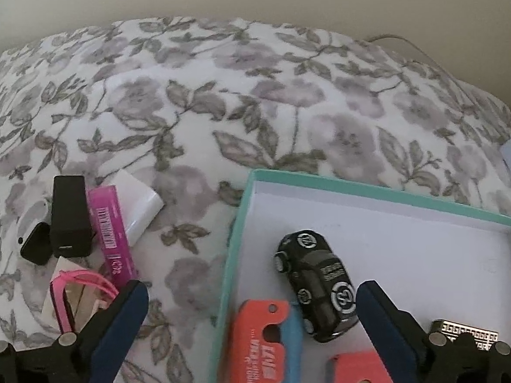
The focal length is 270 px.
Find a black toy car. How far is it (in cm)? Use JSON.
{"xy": [317, 287], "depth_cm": 14.7}
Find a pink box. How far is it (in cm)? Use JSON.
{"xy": [110, 230], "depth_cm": 15.3}
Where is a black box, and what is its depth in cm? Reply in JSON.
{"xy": [69, 215], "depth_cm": 15.6}
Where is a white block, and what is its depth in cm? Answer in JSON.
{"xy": [138, 202], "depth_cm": 17.6}
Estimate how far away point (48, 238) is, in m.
0.17
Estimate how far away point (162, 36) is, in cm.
30.0
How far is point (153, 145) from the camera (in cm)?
22.4
